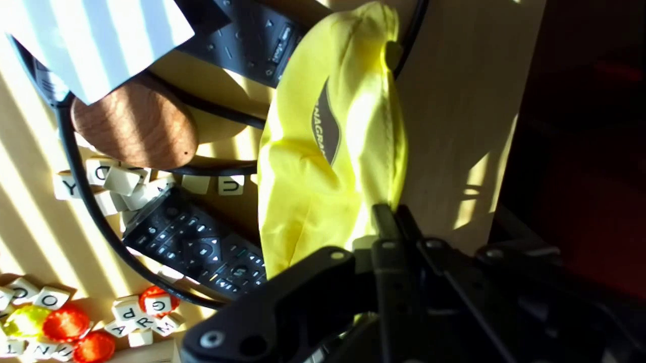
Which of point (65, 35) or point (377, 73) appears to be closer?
point (377, 73)

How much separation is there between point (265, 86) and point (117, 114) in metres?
0.093

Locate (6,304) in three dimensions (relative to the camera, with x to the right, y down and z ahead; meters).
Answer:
(-0.236, 0.089, 0.274)

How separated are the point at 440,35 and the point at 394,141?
15.8cm

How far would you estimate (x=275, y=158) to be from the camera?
20.4 cm

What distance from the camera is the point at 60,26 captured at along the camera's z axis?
0.184 m

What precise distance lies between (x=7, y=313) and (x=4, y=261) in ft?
0.151

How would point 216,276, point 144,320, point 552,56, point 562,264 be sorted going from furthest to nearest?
point 552,56
point 562,264
point 144,320
point 216,276

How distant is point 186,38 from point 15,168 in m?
0.152

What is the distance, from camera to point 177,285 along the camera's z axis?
1.052 ft

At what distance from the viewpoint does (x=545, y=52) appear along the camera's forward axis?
1099 mm

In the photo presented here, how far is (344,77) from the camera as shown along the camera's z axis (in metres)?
0.159

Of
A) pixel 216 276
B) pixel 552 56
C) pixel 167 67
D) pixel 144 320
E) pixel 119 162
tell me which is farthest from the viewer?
pixel 552 56

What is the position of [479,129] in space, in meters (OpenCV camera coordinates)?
(0.136, -0.048, 0.328)

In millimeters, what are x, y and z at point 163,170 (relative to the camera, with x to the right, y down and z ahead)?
(-107, -9, 246)

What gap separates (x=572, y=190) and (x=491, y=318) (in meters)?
1.096

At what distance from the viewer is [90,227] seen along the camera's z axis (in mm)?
273

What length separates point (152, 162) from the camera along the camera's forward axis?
237 mm

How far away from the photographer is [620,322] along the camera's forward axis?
0.091 m

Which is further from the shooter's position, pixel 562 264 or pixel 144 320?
pixel 562 264

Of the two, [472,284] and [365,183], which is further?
[365,183]

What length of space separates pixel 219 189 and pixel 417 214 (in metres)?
0.189

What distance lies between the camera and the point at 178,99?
0.236 meters
